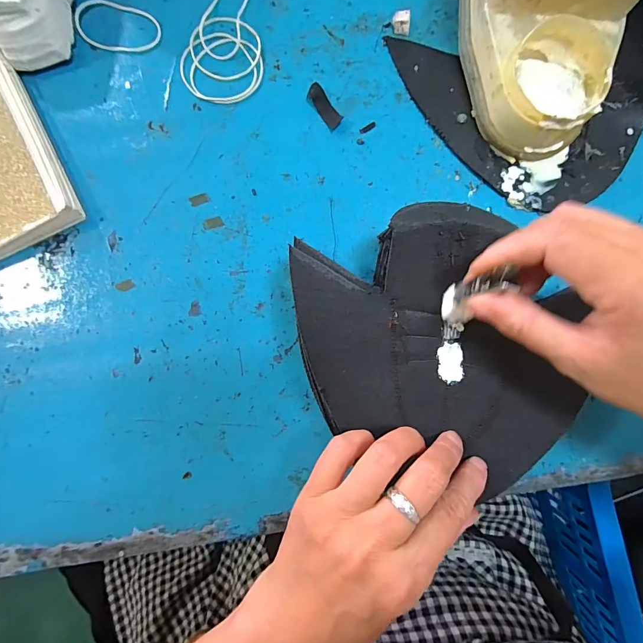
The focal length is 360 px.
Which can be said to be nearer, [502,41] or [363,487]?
[363,487]

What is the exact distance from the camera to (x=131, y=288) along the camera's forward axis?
27.5cm

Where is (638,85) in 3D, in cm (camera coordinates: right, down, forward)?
(25.1, -18.6, 27.1)

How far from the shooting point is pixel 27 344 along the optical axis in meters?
0.274

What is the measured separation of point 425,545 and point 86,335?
260 mm

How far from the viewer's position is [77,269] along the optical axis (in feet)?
0.910

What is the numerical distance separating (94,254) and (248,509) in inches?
8.50

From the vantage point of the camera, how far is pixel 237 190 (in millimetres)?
277

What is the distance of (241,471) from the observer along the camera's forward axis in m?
0.263

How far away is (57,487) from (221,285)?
17.9cm

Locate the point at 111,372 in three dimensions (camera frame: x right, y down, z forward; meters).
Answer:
(-0.149, 0.036, 0.270)

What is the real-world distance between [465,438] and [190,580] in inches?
15.03

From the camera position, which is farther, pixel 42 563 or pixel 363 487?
pixel 42 563

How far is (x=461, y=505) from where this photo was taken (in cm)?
17.8

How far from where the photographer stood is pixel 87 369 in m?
0.271

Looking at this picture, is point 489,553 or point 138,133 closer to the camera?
point 138,133

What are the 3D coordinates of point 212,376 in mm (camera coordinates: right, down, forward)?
(-78, 40, 268)

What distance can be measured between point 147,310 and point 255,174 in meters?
0.129

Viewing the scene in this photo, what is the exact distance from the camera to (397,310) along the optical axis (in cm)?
21.5

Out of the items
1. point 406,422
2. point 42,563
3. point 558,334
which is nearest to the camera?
point 558,334

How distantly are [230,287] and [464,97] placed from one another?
0.759ft

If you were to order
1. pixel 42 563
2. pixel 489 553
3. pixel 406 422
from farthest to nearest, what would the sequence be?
pixel 489 553 > pixel 42 563 > pixel 406 422

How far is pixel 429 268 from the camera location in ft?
0.698
